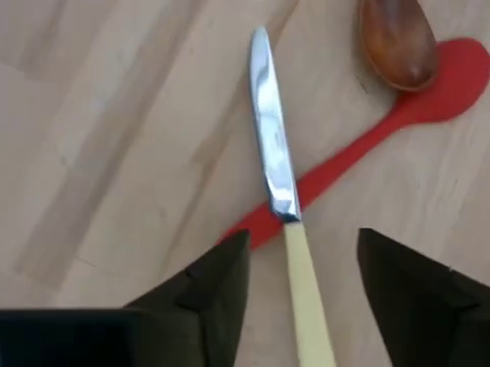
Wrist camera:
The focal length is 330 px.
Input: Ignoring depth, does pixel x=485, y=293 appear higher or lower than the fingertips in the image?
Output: Lower.
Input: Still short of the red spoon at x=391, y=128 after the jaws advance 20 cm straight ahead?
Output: No.
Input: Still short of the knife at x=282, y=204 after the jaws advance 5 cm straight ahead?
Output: Yes.
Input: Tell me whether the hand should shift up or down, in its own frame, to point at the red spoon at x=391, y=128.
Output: up
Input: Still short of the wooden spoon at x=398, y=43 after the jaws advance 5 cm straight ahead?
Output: Yes.
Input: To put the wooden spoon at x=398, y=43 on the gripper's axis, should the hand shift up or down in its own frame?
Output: up
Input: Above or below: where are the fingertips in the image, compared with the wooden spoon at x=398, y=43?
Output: Below.
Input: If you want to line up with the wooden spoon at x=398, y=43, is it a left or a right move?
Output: right
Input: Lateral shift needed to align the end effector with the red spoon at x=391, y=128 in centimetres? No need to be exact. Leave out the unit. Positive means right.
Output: 6
